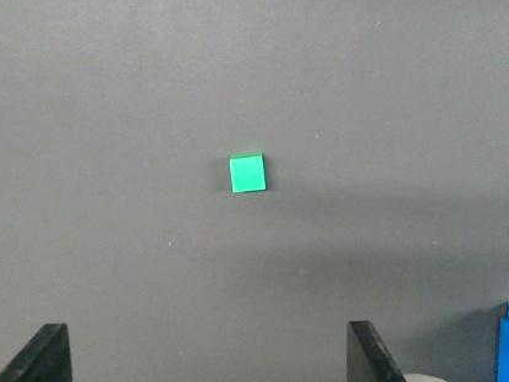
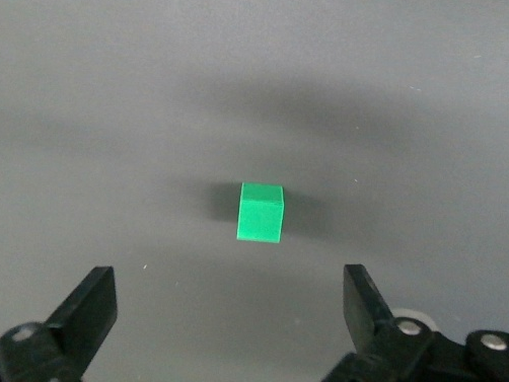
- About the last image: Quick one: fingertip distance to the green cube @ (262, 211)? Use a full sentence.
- The gap between the jaw tips and the green cube @ (262, 211) is about 142 millimeters.
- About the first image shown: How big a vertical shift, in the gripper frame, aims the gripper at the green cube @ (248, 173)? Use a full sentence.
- In the gripper frame, the vertical correction needed to align with the green cube @ (248, 173) is 33 millimeters up.
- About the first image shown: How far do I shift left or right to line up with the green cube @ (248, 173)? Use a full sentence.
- The lateral offset of the green cube @ (248, 173) from the gripper fingertips is 18 millimeters to the right.
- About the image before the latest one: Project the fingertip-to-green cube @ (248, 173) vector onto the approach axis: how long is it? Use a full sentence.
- Along the tool axis, the green cube @ (248, 173) sits beyond the tool tip by 350 millimeters.
